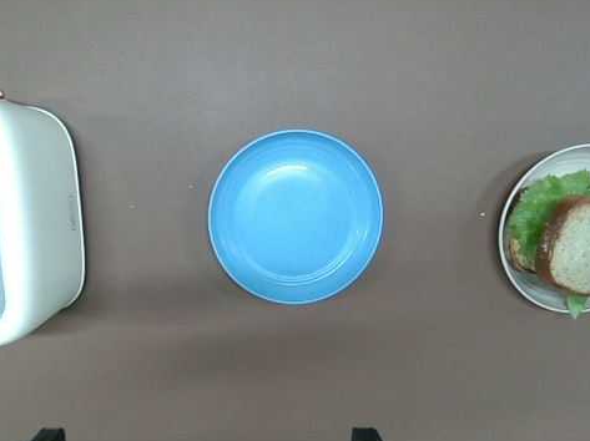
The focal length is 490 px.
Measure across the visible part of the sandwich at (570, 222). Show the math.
Actual size ≈ 16.3 cm
Edge pixels: (570, 175), (570, 310)
Size in pixels = 310 - 175 = 135 px
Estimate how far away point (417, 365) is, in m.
0.61
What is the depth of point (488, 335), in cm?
60.2
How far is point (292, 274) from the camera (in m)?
0.58
